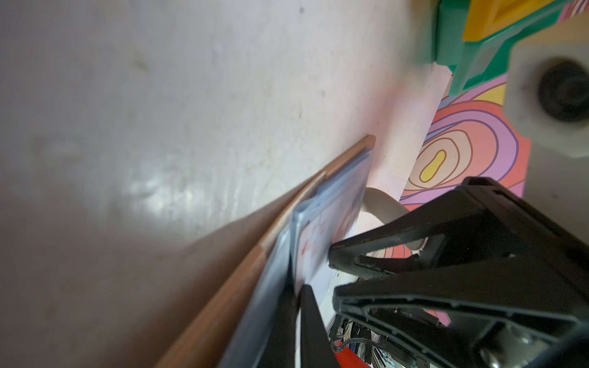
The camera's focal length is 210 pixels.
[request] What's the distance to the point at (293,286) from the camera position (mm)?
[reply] 89 mm.
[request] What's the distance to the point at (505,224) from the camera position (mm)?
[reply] 100 mm.
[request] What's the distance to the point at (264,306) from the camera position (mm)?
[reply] 76 mm.
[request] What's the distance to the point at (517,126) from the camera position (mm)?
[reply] 85 mm.
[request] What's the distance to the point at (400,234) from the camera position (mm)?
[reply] 118 mm.
